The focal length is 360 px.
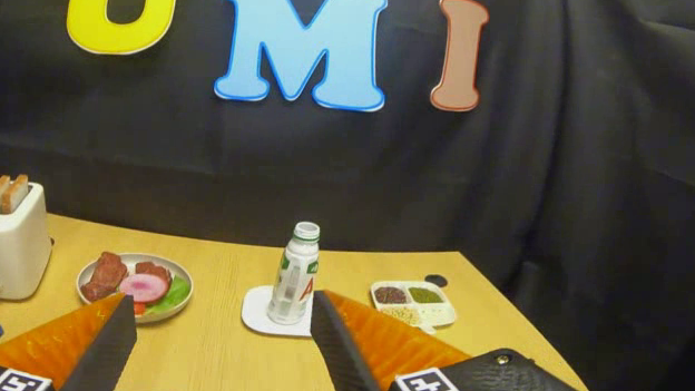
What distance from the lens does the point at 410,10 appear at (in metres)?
0.533

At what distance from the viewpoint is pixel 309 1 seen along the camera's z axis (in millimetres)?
488

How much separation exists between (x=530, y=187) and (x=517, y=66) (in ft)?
0.861

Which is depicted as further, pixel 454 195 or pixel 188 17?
pixel 454 195

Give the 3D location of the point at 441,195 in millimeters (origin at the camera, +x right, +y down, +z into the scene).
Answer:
(173, 3, 652)

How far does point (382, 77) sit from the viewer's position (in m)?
0.556

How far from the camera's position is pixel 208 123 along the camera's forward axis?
521mm

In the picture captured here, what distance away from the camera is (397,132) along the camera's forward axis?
1.956 ft

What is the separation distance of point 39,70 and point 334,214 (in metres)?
0.596

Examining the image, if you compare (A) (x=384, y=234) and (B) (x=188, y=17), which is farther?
(A) (x=384, y=234)

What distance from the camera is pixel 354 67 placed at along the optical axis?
0.534 m

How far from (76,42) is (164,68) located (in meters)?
0.173

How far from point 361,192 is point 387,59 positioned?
250 millimetres

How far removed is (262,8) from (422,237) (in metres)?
0.525

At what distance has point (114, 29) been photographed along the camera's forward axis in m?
0.431

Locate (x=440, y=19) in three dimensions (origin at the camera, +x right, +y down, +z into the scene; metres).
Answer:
(0.182, -0.327, 0.548)

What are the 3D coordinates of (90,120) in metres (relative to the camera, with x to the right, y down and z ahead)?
(-0.413, -0.136, 0.476)

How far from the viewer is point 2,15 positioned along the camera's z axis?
0.359m

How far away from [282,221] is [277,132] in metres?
0.171

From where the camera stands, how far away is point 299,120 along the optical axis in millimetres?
549
